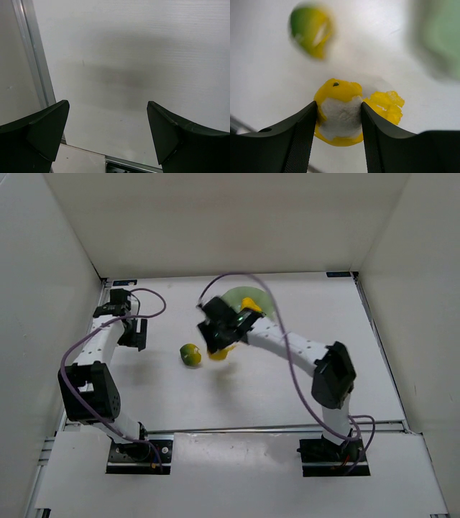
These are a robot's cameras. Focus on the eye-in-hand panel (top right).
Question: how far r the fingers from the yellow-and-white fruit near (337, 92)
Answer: The gap from the gripper tips to the yellow-and-white fruit near (337, 92) is around 0.024 m.

